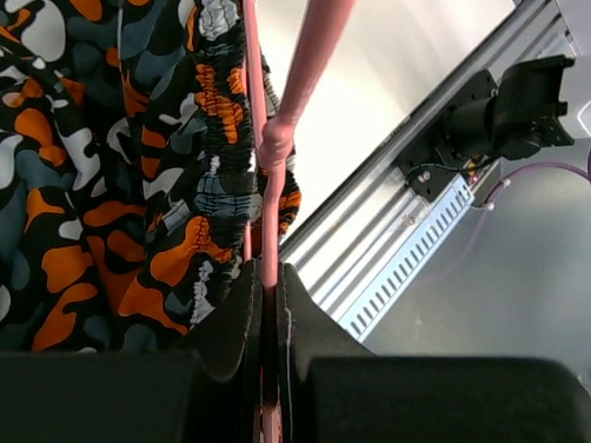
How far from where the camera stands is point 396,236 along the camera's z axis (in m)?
0.523

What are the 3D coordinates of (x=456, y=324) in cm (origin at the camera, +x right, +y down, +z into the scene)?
(19.6, 12.6, 56.9)

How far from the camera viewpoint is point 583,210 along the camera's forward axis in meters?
0.714

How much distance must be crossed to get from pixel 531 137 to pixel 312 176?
0.706 feet

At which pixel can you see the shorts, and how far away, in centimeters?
(65, 158), 30.3 centimeters

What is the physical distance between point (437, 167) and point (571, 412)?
0.537m

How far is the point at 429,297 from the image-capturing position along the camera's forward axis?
547 mm

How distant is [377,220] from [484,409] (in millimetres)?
484

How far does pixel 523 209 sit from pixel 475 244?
0.111 meters

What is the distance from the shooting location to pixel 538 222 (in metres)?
0.657

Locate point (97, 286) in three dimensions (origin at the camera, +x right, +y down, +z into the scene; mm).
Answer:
(-112, 37, 256)

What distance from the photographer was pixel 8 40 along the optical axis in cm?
32.3

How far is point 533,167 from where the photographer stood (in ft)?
2.149

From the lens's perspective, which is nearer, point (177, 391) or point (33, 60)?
point (177, 391)

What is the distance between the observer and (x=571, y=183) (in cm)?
70.0

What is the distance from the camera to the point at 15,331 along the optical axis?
0.248 metres

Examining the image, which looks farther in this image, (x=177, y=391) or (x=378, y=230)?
(x=378, y=230)

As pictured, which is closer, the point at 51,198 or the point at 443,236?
the point at 51,198
